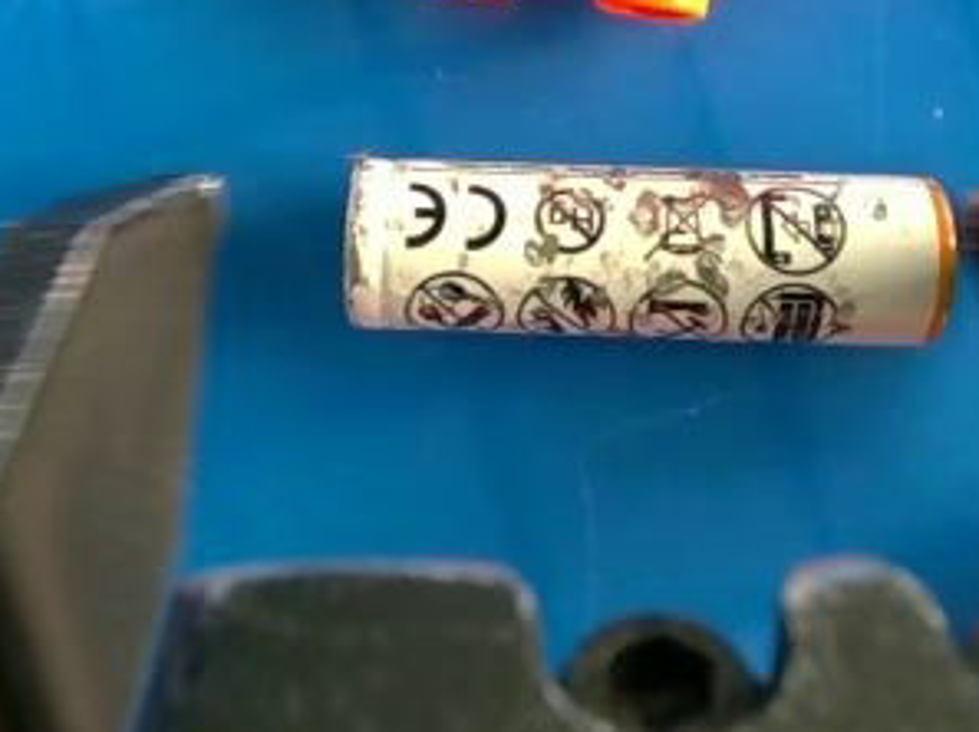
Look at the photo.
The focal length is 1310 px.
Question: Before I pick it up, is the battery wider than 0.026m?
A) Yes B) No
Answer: B

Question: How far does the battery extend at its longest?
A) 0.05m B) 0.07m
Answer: A

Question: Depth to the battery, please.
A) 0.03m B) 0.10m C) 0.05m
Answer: B

